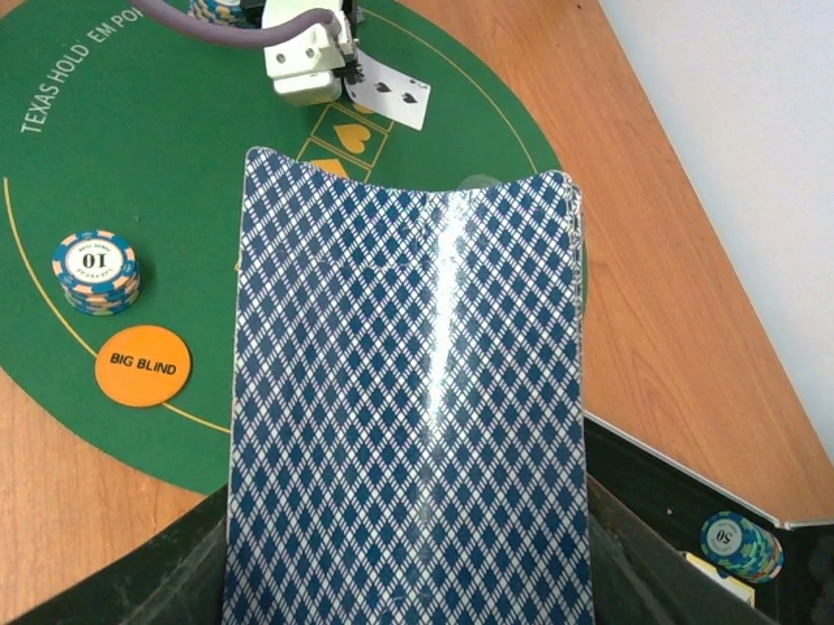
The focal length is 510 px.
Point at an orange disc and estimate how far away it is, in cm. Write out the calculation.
Pixel: (143, 365)
Edge pixels: (143, 326), (143, 406)
Span in the image = 406 - 326 = 80 px
Actual span: about 4.8 cm
Depth = focal length * actual span / span in the image = 510 * 4.8 / 80 = 30.6 cm
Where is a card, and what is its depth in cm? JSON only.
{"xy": [383, 90], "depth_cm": 45.8}
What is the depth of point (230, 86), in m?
0.399
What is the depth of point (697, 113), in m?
0.592
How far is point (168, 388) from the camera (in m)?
0.294
